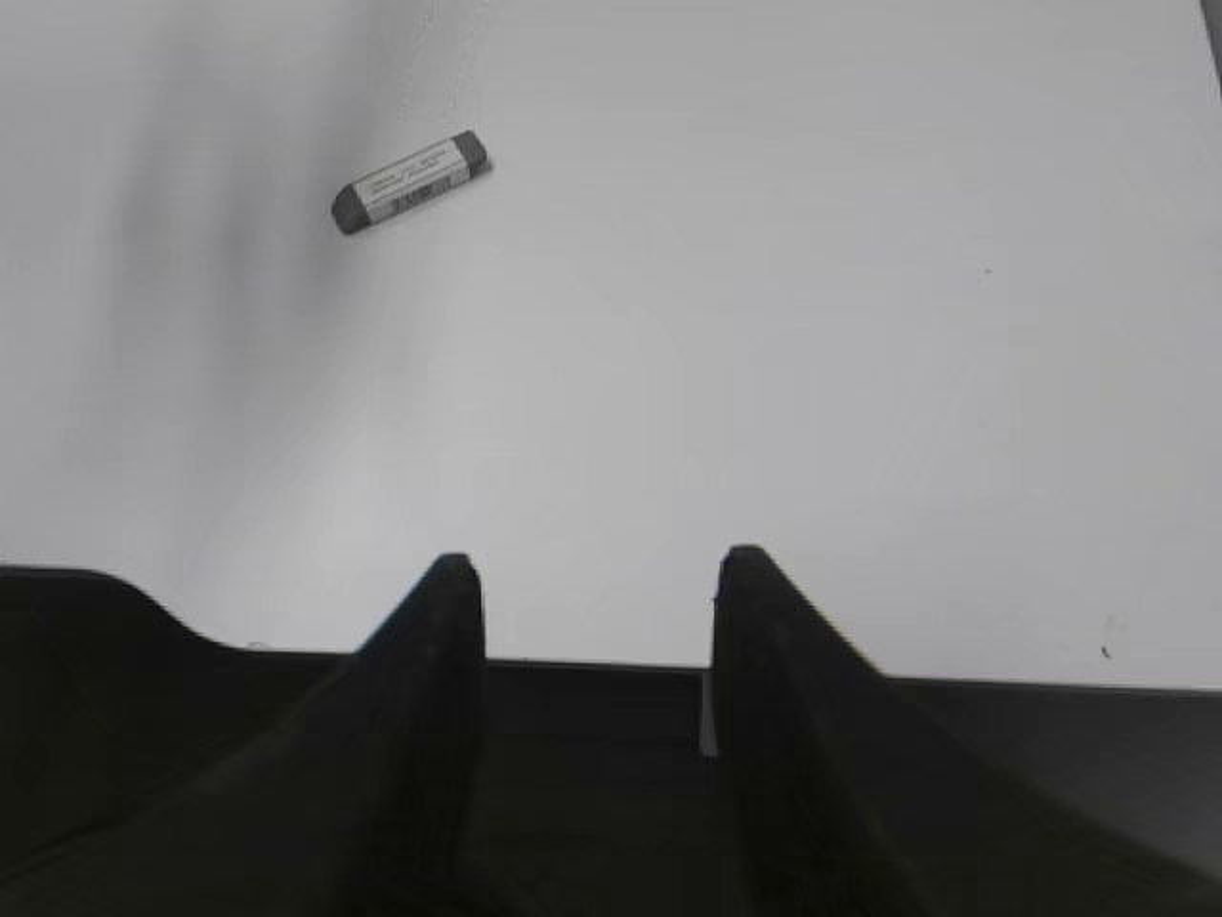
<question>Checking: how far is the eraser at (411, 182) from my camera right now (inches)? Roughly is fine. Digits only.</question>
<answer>15</answer>
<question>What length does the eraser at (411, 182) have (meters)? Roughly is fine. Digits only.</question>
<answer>0.07</answer>
